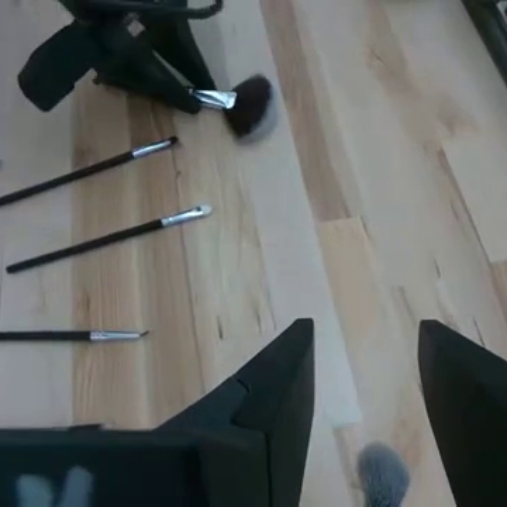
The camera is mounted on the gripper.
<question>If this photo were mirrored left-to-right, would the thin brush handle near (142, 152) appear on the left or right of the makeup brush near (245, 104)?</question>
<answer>right</answer>
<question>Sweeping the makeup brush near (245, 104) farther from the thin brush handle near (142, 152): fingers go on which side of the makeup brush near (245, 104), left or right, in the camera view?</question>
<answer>left</answer>
